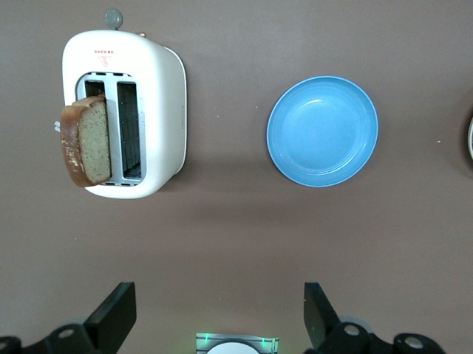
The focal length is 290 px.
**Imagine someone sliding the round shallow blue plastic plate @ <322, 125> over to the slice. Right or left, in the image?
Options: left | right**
left

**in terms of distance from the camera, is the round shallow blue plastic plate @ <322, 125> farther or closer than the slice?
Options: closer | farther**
farther

